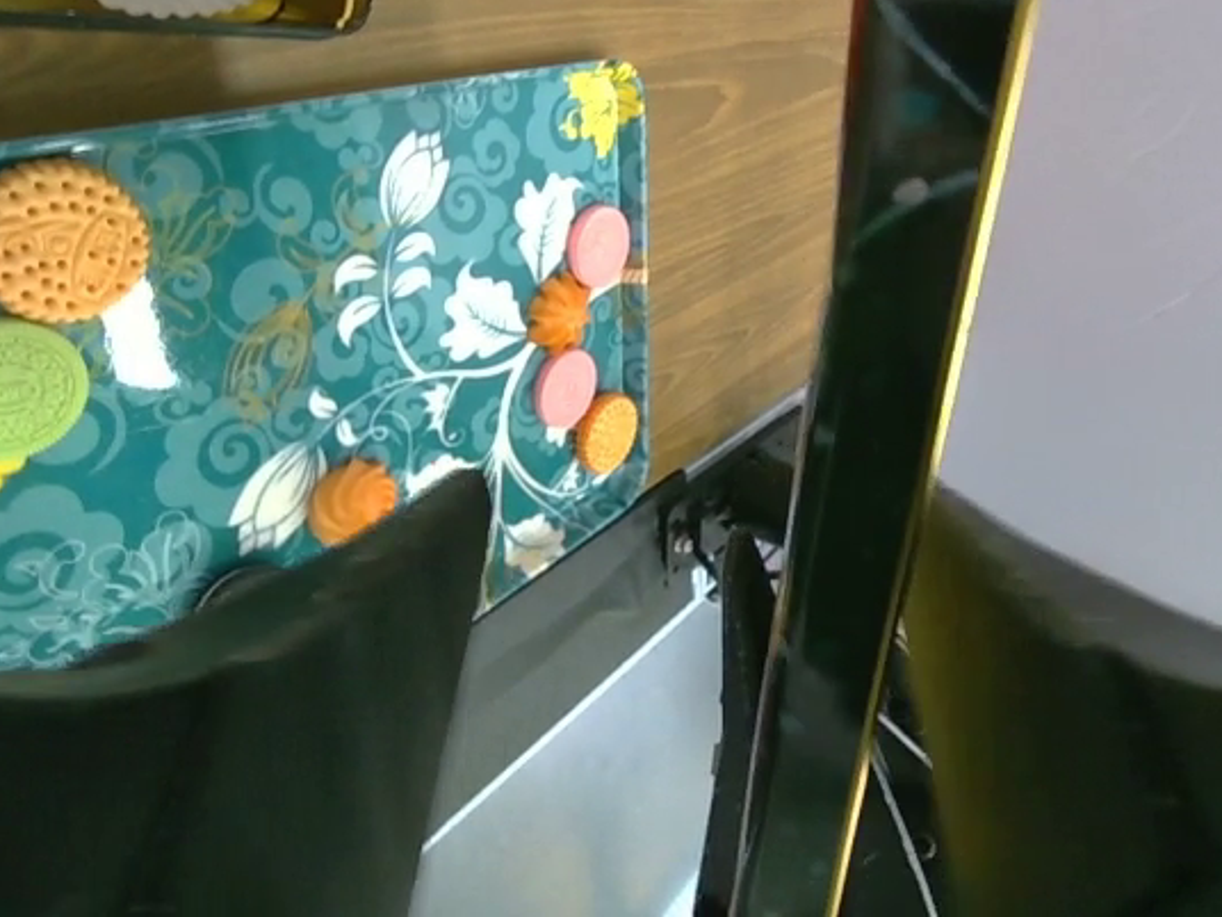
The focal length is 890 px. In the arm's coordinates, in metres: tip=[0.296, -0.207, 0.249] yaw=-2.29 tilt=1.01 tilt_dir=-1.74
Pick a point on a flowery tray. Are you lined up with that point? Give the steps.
Flowery tray: at (299, 347)
Spot straight below the gripper: (93, 259)
Offset right in the image ≈ 0.067 m
Offset up in the image ≈ -0.055 m
Image right, in the arm's axes = (cos(yaw), sin(yaw)) = (cos(-2.29), sin(-2.29)) = (-0.659, -0.752)
Image up, in the arm's axes = (-sin(yaw), cos(yaw)) = (0.752, -0.659)
Move = offset right × image right + offset up × image up = 0.067 × (-0.659, -0.752) + (-0.055) × (0.752, -0.659) = (-0.086, -0.014) m
New position = tip + move = (0.296, -0.207) + (-0.086, -0.014) = (0.210, -0.221) m
Distance to move = √((-0.086)² + (-0.014)²) = 0.087 m
Lined up (within 0.02 m)? 0.087 ≥ 0.02, so no
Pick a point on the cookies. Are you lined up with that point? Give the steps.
Cookies: at (568, 386)
Spot straight below the gripper: (93, 259)
Offset right in the image ≈ 0.211 m
Offset up in the image ≈ -0.126 m
Image right, in the arm's axes = (cos(yaw), sin(yaw)) = (cos(-2.29), sin(-2.29)) = (-0.659, -0.752)
Image up, in the arm's axes = (-sin(yaw), cos(yaw)) = (0.752, -0.659)
Move = offset right × image right + offset up × image up = 0.211 × (-0.659, -0.752) + (-0.126) × (0.752, -0.659) = (-0.234, -0.076) m
New position = tip + move = (0.296, -0.207) + (-0.234, -0.076) = (0.062, -0.283) m
Distance to move = √((-0.234)² + (-0.076)²) = 0.246 m
Lined up (within 0.02 m)? 0.246 ≥ 0.02, so no
